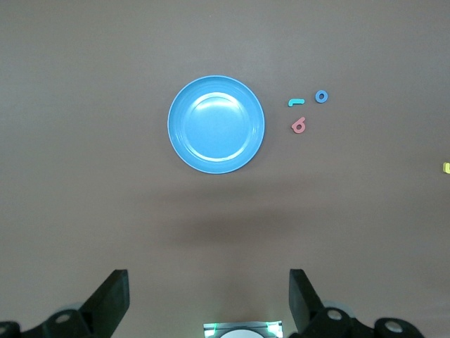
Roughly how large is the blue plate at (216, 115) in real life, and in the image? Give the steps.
Real span ≈ 19.9 cm
Edge pixels: (194, 80), (238, 168)
Apparent span = √((238 − 194)² + (168 − 80)²) = 98 px
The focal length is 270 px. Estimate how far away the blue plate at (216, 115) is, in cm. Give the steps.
Distance = focal length × real span ÷ apparent span = 270 × 19.9 ÷ 98 = 54.8 cm
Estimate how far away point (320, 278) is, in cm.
64.0
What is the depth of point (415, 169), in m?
0.58
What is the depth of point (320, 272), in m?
0.64
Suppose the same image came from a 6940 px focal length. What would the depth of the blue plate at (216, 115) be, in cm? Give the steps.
Distance = focal length × real span ÷ apparent span = 6940 × 19.9 ÷ 98 = 1409.2 cm
